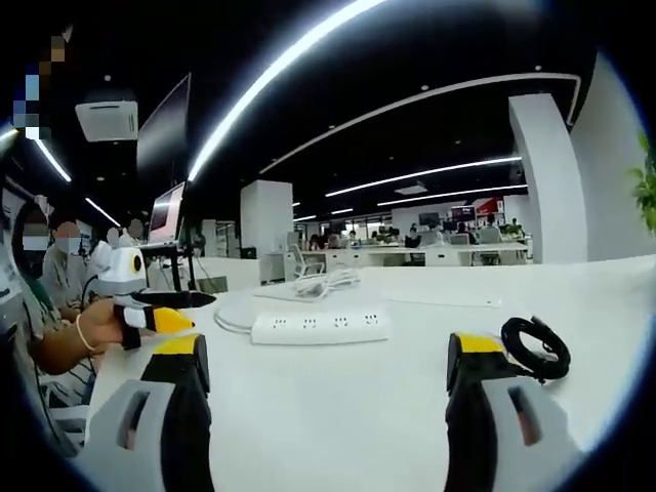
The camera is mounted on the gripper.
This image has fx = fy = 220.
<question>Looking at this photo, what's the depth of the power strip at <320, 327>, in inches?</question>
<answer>11.4 in</answer>
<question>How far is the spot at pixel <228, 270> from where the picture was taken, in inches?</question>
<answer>80.3 in</answer>
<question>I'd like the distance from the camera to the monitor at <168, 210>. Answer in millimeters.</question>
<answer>752 mm</answer>
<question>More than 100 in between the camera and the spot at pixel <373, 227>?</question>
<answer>yes</answer>
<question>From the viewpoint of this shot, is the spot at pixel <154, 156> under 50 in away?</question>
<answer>yes</answer>
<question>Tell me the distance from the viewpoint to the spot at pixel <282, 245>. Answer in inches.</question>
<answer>185.2 in</answer>
